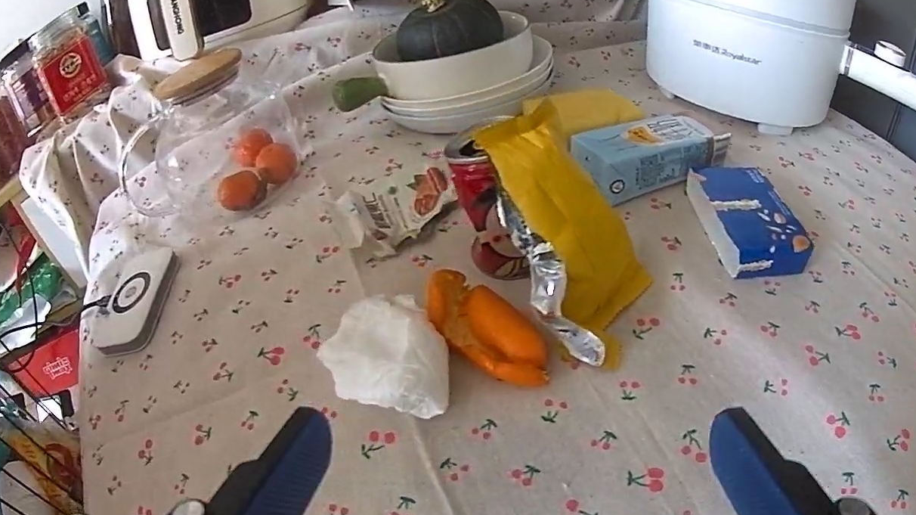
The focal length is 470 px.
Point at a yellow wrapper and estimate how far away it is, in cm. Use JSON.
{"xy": [558, 199], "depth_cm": 21.2}
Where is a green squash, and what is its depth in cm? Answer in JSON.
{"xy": [461, 22], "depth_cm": 35.4}
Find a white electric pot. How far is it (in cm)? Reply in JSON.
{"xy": [747, 22], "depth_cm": 32.0}
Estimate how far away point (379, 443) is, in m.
0.207
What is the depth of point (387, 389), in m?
0.192
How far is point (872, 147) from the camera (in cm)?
37.9
